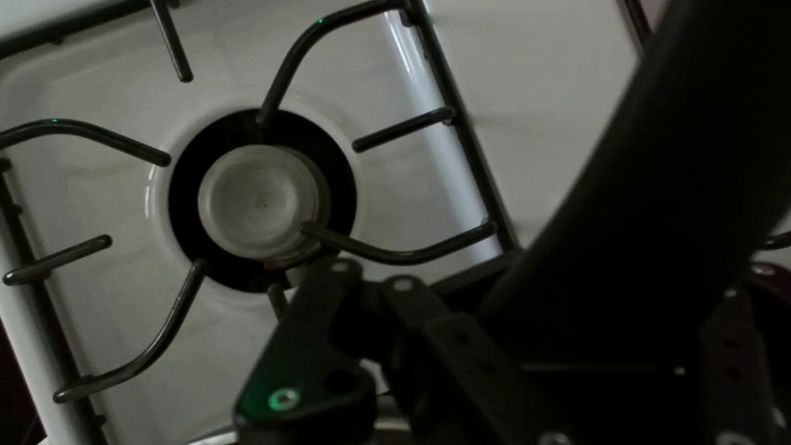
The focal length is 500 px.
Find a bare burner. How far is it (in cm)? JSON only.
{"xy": [262, 200], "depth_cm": 26.6}
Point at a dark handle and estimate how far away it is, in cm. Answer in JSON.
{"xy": [697, 138], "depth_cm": 7.0}
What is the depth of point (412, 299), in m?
0.12
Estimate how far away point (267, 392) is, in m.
0.09
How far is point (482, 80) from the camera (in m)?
0.27
